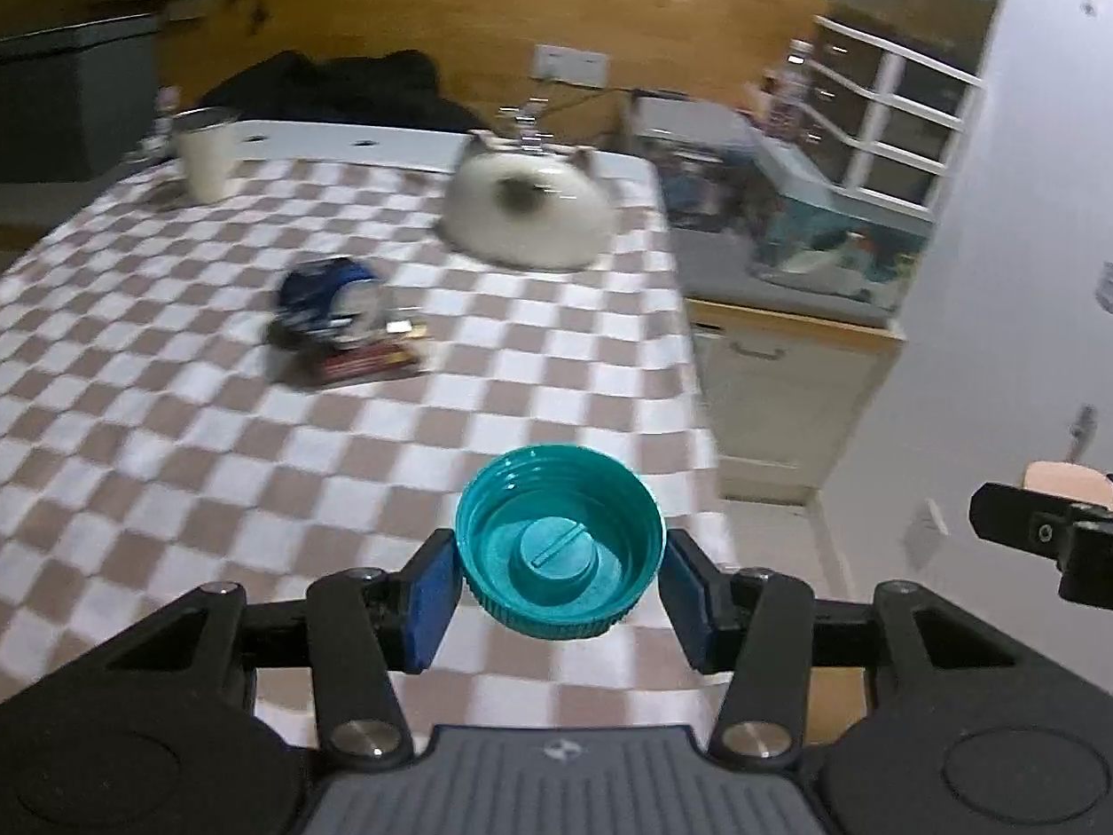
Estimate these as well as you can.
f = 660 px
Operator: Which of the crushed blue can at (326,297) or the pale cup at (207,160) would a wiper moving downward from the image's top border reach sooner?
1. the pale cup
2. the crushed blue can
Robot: 1
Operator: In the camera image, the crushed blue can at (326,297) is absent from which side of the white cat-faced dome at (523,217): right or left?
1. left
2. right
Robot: 2
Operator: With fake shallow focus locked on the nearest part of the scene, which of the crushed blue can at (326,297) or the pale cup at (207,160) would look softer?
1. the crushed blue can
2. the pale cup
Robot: 2
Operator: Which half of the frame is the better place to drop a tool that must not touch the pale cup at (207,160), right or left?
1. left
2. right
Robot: 2
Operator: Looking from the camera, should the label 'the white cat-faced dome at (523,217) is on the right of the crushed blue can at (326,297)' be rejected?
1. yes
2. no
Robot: 2
